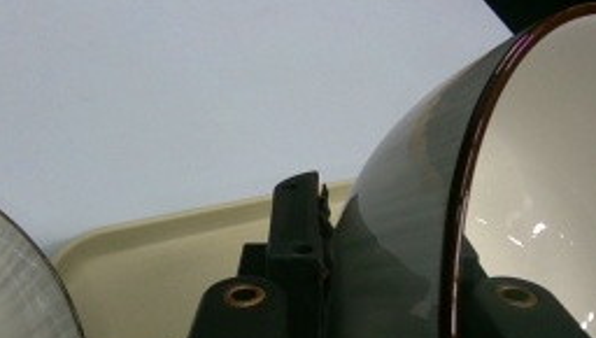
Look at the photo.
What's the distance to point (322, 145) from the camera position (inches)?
Roughly 13.0 inches

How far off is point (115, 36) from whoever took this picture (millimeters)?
Roughly 300 millimeters

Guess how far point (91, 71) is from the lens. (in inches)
Roughly 10.8 inches

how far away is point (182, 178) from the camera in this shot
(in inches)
Roughly 10.2 inches

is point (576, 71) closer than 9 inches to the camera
Yes

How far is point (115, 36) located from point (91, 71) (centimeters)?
Roughly 3.5 centimeters

